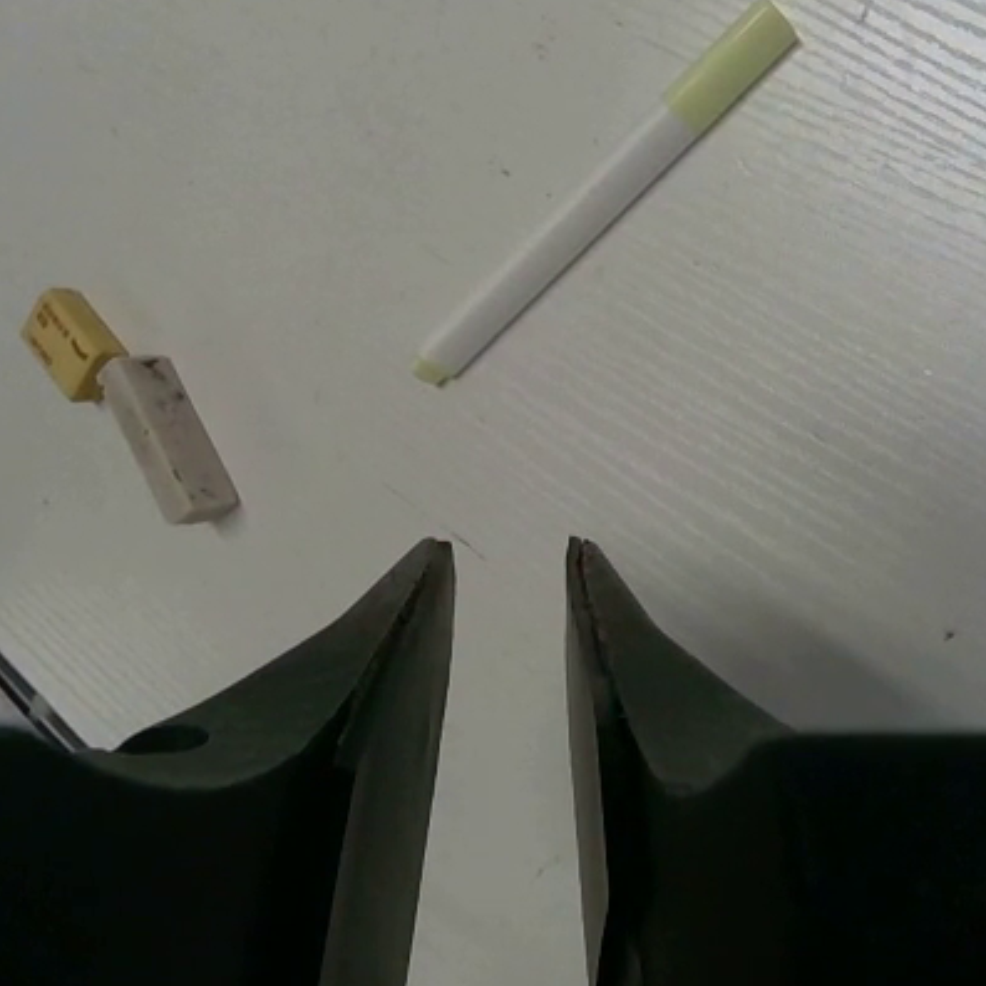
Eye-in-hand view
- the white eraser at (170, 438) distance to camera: 11.5 inches
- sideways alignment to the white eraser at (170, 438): left: 4.3 inches
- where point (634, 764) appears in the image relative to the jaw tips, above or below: below
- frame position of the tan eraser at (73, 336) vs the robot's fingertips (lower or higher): higher
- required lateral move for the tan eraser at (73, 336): left
